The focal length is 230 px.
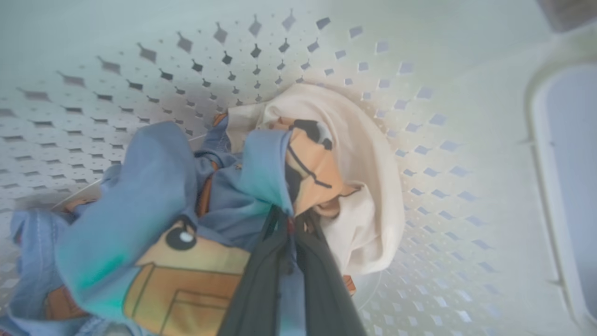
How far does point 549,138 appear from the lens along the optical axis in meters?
0.067

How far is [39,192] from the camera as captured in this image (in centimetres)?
11.2

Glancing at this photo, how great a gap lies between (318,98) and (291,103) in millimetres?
14

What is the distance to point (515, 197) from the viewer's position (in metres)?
0.083

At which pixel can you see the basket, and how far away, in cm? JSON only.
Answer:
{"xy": [419, 117], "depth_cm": 10.0}

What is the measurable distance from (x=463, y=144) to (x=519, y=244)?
0.045 meters

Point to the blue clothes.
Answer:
(154, 186)

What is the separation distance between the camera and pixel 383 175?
12.4cm

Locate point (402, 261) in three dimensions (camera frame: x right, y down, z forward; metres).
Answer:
(0.076, 0.070, 0.162)

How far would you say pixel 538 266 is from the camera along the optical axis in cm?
8.5

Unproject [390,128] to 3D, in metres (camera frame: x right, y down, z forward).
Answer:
(0.047, -0.017, 0.115)

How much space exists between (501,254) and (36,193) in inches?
8.79

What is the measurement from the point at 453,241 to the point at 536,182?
54 millimetres

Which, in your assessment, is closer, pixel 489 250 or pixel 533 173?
pixel 533 173

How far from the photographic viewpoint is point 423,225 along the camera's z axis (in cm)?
13.1

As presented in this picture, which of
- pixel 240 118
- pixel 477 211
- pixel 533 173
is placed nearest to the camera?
pixel 533 173

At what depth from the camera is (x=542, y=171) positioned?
0.237 feet

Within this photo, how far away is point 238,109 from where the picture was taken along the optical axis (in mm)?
124

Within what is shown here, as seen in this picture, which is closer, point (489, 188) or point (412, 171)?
point (489, 188)
